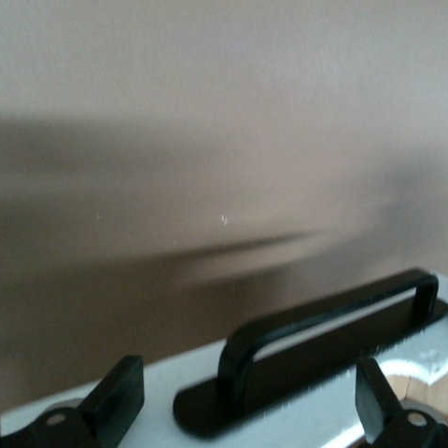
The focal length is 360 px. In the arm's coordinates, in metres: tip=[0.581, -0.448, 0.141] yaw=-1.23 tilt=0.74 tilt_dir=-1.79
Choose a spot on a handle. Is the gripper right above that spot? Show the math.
Handle: at (261, 331)
Spot straight below the gripper: (137, 246)
Error right in the picture ≈ 0.020 m
Error up in the picture ≈ -0.005 m
Picture right, in the arm's axes = (cos(yaw), sin(yaw)) = (cos(-1.23), sin(-1.23)) = (0.334, -0.942)
Picture up, in the arm's axes = (-sin(yaw), cos(yaw)) = (0.942, 0.334)
Move = error right × picture right + error up × picture up = 0.020 × (0.334, -0.942) + (-0.005) × (0.942, 0.334) = (0.002, -0.021) m
New position = tip + move = (0.581, -0.448) + (0.002, -0.021) = (0.583, -0.469) m
Length of the move = √(0.002² + (-0.021)²) = 0.021 m
Lined up (within 0.02 m)? 0.021 ≥ 0.02, so no
